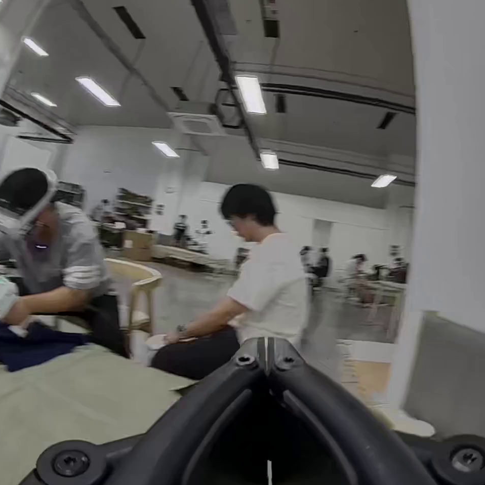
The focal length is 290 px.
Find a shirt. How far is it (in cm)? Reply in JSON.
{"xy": [270, 286], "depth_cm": 103.2}
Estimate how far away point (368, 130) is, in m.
8.55
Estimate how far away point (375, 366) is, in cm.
239.1
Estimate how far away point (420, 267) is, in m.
1.20
